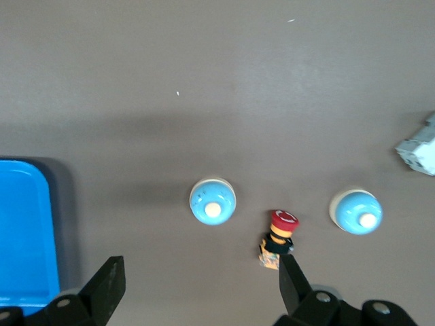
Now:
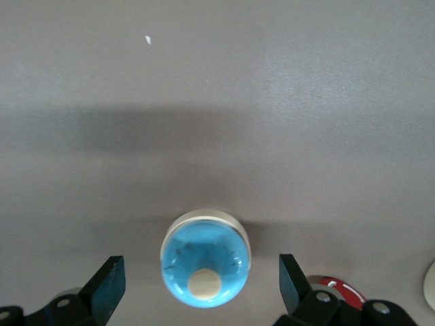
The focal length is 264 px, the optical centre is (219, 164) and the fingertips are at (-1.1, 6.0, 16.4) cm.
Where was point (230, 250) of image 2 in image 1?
[225, 196]
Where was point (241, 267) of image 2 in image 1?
[231, 203]
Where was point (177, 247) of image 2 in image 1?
[198, 194]
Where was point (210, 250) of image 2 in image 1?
[215, 195]
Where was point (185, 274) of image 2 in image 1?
[203, 205]
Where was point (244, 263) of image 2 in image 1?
[232, 202]
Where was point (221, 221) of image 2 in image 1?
[220, 182]
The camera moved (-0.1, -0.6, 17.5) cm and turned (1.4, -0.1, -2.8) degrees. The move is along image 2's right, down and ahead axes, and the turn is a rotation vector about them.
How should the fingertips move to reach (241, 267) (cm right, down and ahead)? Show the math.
In image 1: (231, 203)
Lens distortion: small
Without the rotation = (231, 203) rotated by (-1.4, 0.1, 2.8) degrees = (229, 210)
Disparity in y = 210 - 267 = -57 px
Pixels from centre = 210 - 164 = 46 px
Depth = (focal length * move down - pixels from centre * move ahead) / disparity = (264 * (-0.6) - 46 * 17.5) / (-57) = (-158.4 - 805) / (-57) = -963.4 / (-57) = 16.9 cm
Right of the camera = (x - centre x) * depth / focal length = (241 - 219) * 16.9 / 264 = 1.4 cm
Down from the camera = (y - centre y) * depth / focal length = (267 - 164) * 16.9 / 264 = 6.6 cm
Offset = (right, down, depth) - fingertips = (1.4, 6.6, 16.9) - (-1.1, 6.0, 16.4) = (2.5, 0.6, 0.5) cm
Between the fingers? maybe
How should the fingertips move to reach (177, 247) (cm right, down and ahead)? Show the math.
In image 1: (198, 194)
Lens distortion: small
Without the rotation = (198, 194) rotated by (-1.4, 0.1, 2.8) degrees = (197, 199)
Disparity in y = 199 - 247 = -48 px
Pixels from centre = 199 - 164 = 35 px
Depth = (focal length * move down - pixels from centre * move ahead) / disparity = (264 * (-0.6) - 35 * 17.5) / (-48) = (-158.4 - 612.5) / (-48) = -770.9 / (-48) = 16.1 cm
Right of the camera = (x - centre x) * depth / focal length = (177 - 219) * 16.1 / 264 = -2.6 cm
Down from the camera = (y - centre y) * depth / focal length = (247 - 164) * 16.1 / 264 = 5.1 cm
Offset = (right, down, depth) - fingertips = (-2.6, 5.1, 16.1) - (-1.1, 6.0, 16.4) = (-1.5, -0.9, -0.3) cm
Between the fingers? yes
